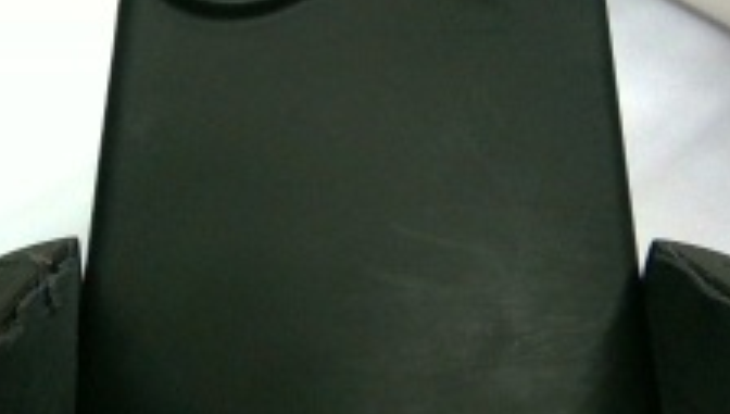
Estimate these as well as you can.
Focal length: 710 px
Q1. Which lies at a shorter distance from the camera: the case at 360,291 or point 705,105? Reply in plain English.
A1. The nearer one is the case at 360,291.

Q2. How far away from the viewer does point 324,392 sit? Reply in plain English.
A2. 8.1 cm from the camera.

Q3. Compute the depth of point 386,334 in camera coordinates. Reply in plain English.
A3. It's 8.4 cm away.

